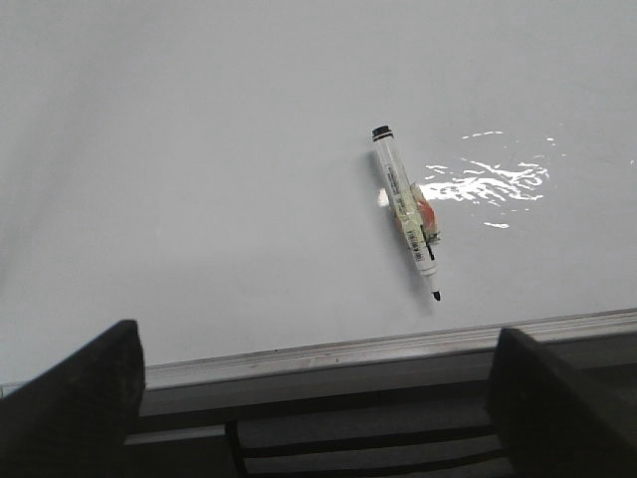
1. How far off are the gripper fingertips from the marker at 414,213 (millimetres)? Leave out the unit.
258
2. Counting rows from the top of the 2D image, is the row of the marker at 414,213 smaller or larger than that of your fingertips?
smaller
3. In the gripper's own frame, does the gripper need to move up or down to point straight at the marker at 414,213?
down
